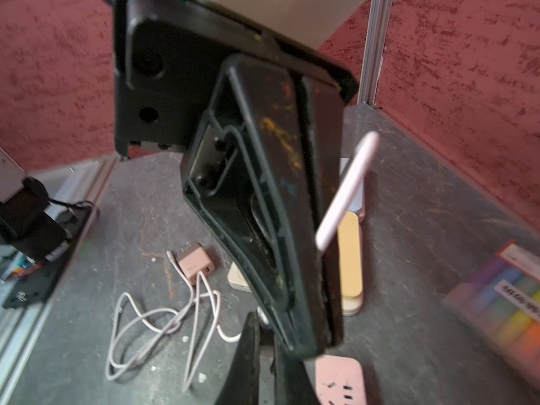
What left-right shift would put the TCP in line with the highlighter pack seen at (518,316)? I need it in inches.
Close to 10.9 in right.

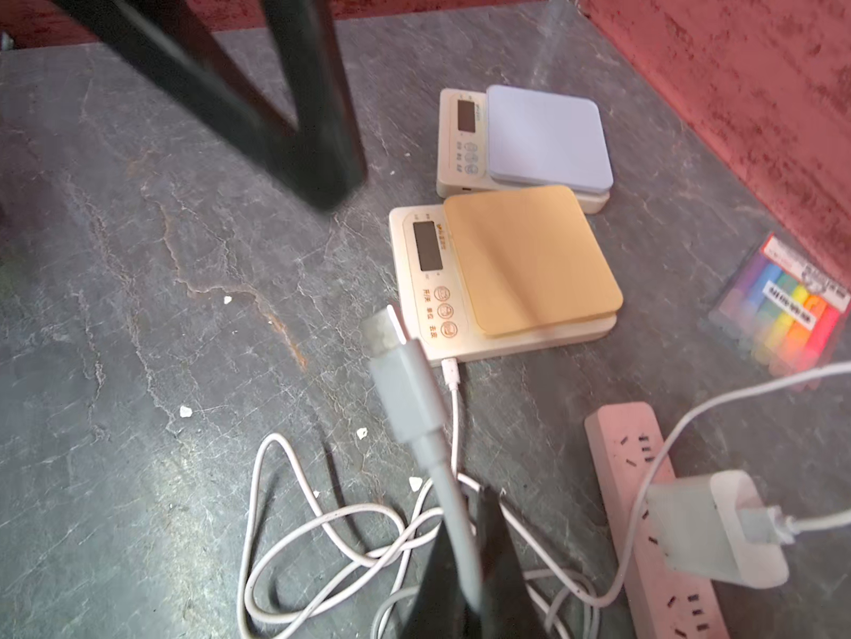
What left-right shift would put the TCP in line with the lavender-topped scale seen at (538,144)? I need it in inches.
Close to 2.8 in right.

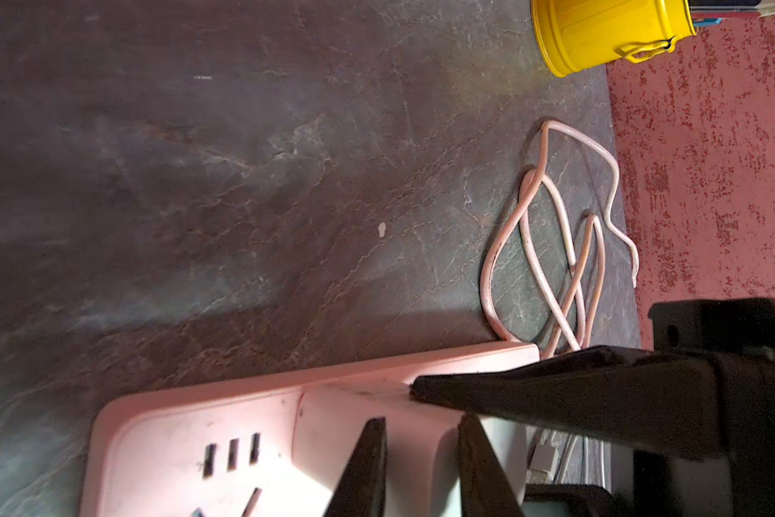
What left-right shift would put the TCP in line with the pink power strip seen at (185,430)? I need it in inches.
Close to 2.5 in left.

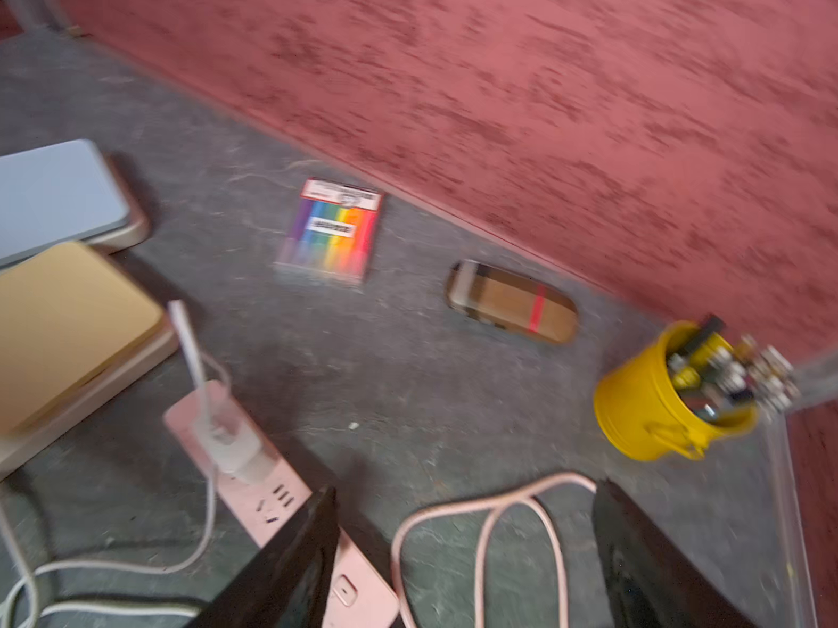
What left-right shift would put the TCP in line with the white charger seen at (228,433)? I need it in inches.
Close to 5.9 in left.

